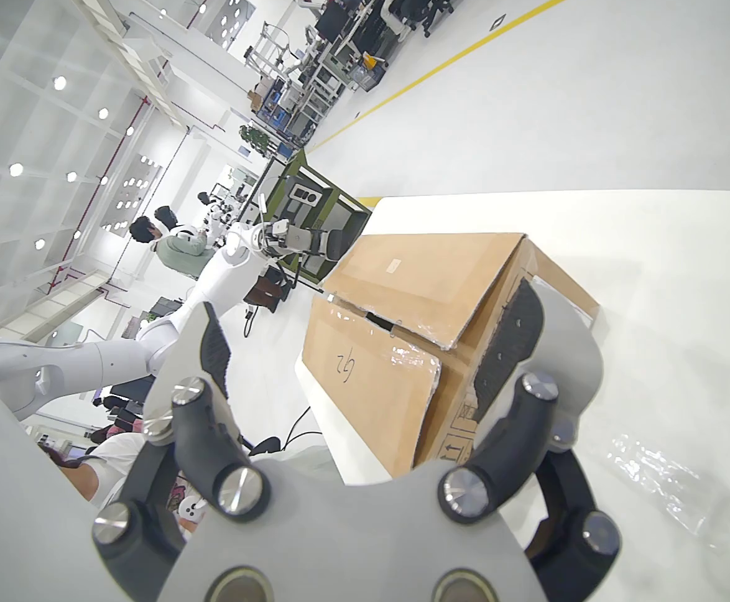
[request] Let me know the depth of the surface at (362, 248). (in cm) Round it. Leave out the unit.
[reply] 47
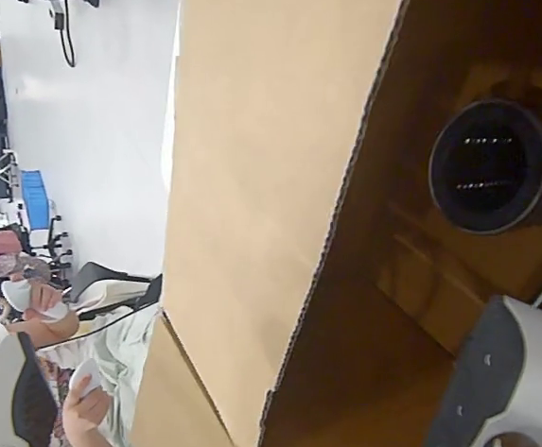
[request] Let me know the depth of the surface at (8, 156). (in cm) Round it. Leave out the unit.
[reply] 497
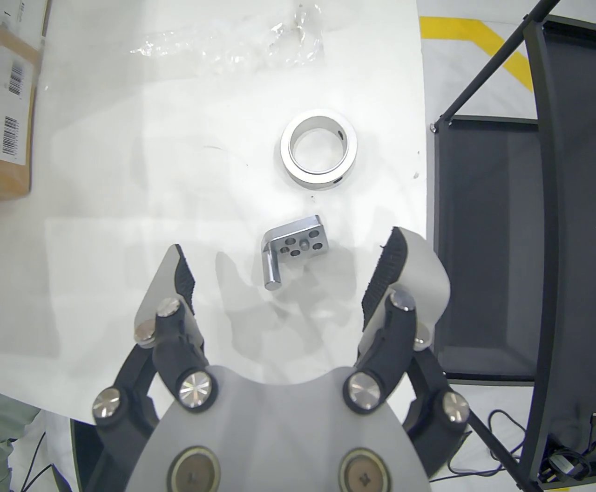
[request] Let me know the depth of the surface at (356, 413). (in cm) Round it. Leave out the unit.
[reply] 5
